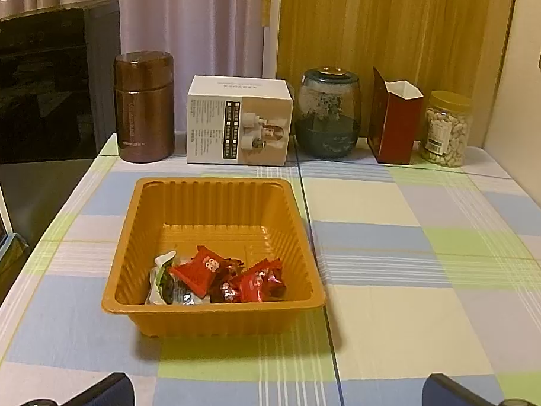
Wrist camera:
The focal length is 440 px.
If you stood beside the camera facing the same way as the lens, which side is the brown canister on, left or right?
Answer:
left
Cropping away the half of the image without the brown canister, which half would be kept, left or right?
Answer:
left
